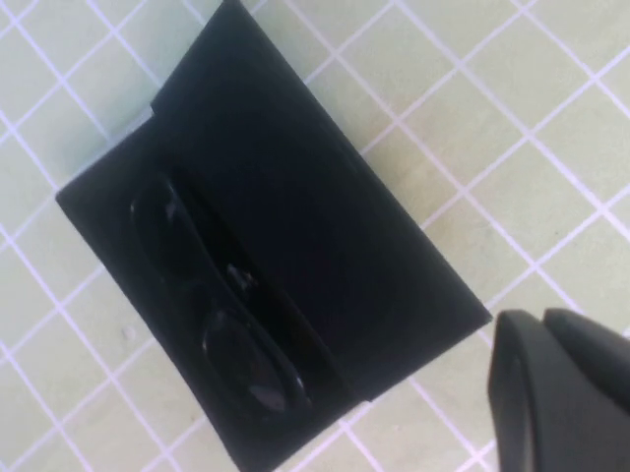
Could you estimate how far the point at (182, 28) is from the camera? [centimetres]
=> 32.9
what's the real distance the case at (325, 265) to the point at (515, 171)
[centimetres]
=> 11.0
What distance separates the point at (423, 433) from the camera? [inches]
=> 11.1
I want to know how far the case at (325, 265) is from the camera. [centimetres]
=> 25.0
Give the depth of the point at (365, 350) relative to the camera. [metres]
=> 0.246
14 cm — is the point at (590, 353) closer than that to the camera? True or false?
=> True
